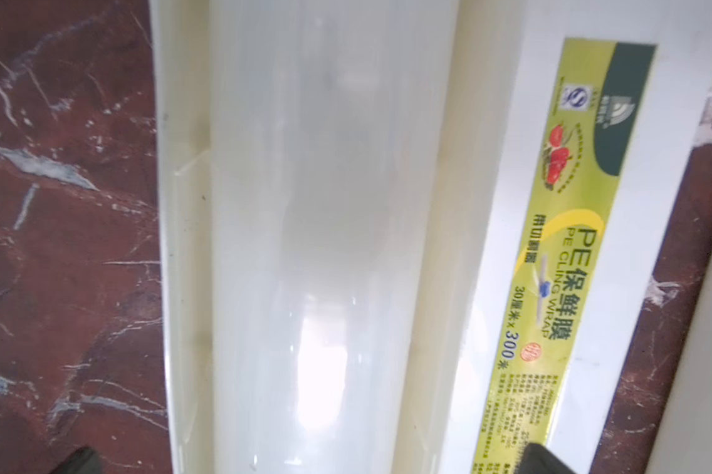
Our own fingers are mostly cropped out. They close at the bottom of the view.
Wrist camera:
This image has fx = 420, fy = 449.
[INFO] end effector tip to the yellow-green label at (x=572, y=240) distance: 11.7 centimetres
